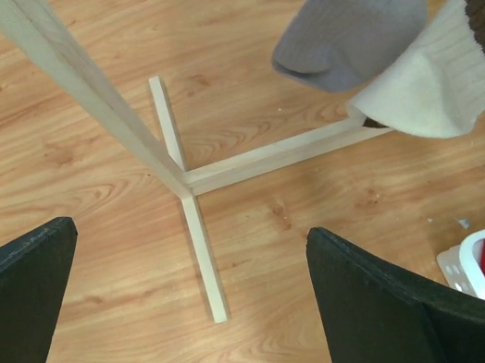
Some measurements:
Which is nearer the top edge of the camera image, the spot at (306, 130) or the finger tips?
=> The spot at (306, 130)
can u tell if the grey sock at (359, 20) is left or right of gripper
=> Right
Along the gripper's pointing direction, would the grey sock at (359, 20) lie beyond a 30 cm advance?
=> No
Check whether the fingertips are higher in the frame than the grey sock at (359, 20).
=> No
